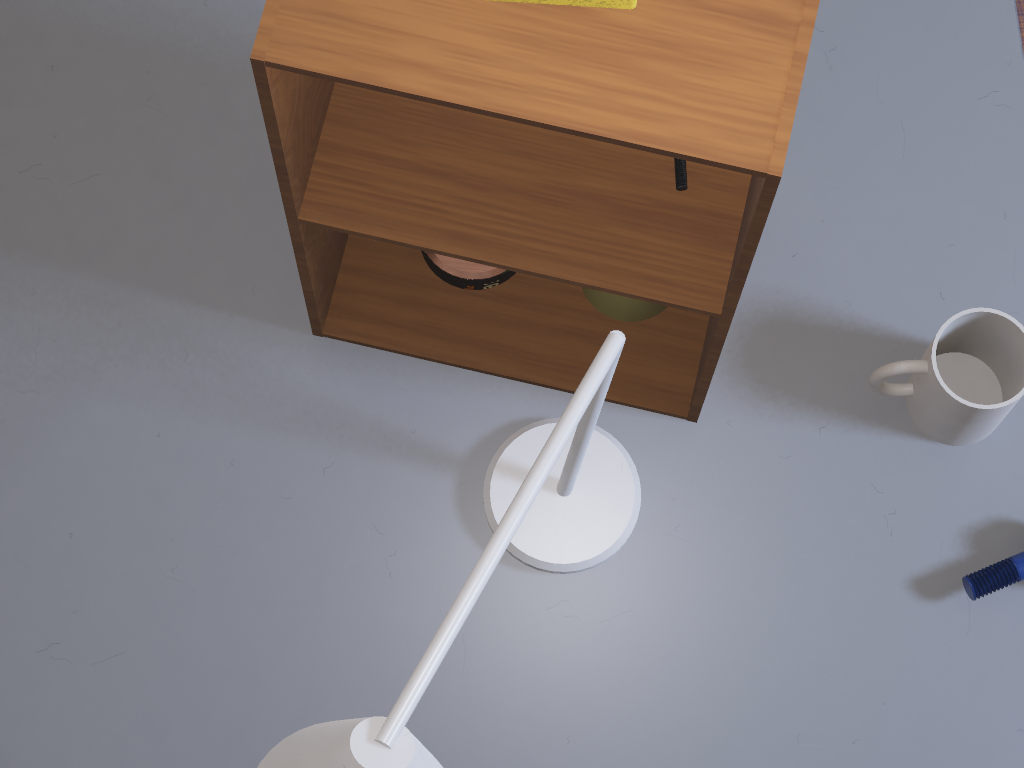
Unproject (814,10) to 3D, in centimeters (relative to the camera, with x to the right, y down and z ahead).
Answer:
(16.8, -20.7, 136.5)

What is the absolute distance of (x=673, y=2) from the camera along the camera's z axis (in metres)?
1.365

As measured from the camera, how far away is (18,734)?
1.786 meters

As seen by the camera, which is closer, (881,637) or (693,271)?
(693,271)

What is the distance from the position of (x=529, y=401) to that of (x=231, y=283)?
0.246 m

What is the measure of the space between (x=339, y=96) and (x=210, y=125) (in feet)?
1.009

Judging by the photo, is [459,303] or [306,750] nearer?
[306,750]

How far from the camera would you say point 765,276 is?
6.189 feet

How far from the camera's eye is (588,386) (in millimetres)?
1594

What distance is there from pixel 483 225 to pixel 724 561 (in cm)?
36.7

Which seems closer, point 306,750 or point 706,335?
point 306,750

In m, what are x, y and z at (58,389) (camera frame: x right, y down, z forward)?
(-0.342, 0.004, 1.855)

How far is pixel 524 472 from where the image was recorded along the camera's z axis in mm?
1824

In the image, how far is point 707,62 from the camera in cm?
135.6

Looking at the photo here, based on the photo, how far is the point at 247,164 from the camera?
1.905 meters

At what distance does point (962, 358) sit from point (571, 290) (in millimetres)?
301

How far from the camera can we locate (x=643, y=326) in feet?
6.123
